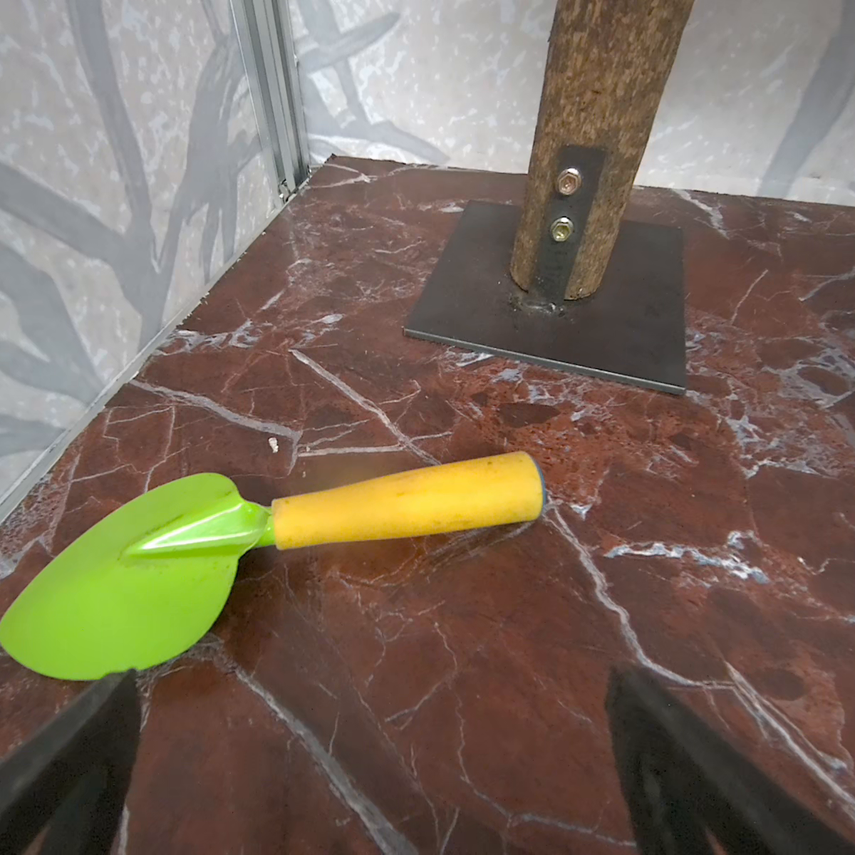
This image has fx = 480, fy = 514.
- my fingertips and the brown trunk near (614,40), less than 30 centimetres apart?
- Yes
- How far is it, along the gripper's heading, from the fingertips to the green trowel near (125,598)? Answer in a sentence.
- The forward distance from the fingertips along the approach axis to the green trowel near (125,598) is 6.2 centimetres.
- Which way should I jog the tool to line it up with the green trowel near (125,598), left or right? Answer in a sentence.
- Measured against the claw, the green trowel near (125,598) lies left.
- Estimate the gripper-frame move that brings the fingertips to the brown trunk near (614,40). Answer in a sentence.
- The gripper should go 9.4 centimetres right, 12.9 centimetres up and 16.7 centimetres forward.
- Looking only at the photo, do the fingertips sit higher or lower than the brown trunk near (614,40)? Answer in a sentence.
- The fingertips are lower in the photo.
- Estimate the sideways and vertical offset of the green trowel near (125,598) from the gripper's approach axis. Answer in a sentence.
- It's 8.6 centimetres left and 3.8 centimetres down in the gripper's frame.
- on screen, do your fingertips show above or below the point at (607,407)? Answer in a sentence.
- In the image, the fingertips are below the point at (607,407).
